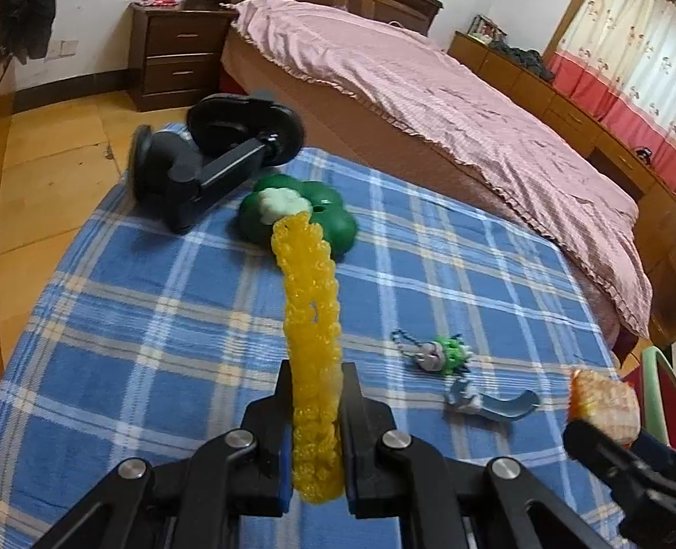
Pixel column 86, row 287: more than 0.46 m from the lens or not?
No.

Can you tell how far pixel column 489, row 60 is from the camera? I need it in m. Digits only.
2.647

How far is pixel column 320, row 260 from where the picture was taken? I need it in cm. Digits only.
9.8

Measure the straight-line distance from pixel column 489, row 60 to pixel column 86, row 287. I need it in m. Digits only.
3.551

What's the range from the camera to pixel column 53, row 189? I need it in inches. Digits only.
35.2

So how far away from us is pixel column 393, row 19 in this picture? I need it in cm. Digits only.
210.6

